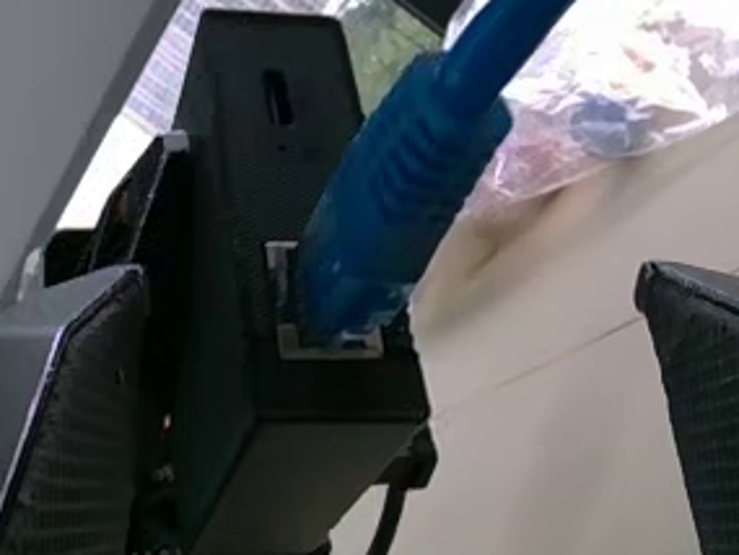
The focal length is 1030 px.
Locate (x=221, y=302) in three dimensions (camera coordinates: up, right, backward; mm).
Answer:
(-3, -17, -119)

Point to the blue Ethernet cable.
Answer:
(395, 203)

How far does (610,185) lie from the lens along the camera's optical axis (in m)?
0.54

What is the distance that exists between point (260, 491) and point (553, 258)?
439 mm

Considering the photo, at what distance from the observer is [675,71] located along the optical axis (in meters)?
0.49

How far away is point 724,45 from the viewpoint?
0.48 m

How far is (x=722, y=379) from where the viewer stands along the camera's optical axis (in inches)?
3.43

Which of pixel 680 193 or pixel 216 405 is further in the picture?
pixel 680 193

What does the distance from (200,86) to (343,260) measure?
55 millimetres

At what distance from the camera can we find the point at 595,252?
510 millimetres

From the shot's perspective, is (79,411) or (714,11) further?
(714,11)

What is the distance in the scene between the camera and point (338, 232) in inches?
3.75

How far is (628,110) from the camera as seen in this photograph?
508mm

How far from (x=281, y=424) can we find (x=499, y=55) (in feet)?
0.16

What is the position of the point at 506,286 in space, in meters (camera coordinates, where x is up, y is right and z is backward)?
(-0.005, 0.077, -0.585)

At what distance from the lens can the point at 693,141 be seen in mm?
487

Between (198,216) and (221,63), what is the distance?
2.2 cm

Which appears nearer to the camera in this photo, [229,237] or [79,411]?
[79,411]
